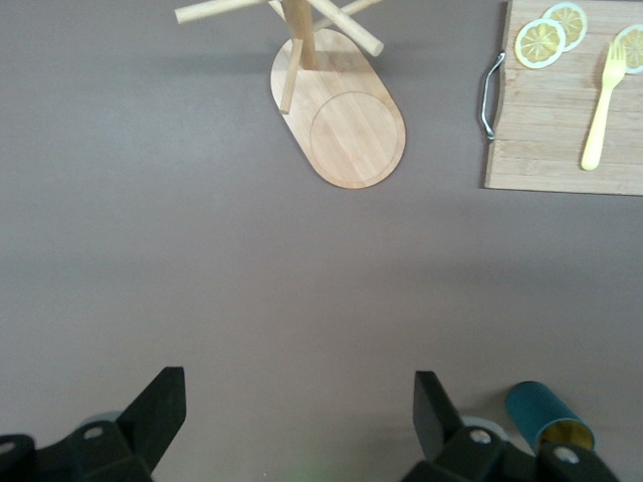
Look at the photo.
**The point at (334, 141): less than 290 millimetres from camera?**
No.

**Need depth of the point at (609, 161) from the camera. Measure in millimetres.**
523 millimetres.

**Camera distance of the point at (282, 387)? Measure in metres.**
0.612 metres.

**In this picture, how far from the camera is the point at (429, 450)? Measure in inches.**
5.0 inches.

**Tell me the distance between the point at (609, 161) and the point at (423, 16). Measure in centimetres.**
31.7 centimetres.

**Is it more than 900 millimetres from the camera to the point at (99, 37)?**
No.

